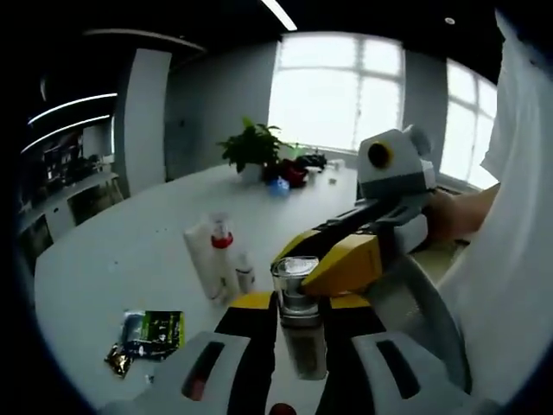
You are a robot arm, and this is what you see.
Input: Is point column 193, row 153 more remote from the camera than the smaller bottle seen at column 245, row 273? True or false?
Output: true
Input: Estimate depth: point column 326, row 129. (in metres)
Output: 2.09 metres
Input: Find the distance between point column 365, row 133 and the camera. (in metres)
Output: 1.96 metres
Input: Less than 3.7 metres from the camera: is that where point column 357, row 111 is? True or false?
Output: true
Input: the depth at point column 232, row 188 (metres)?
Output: 0.93 metres
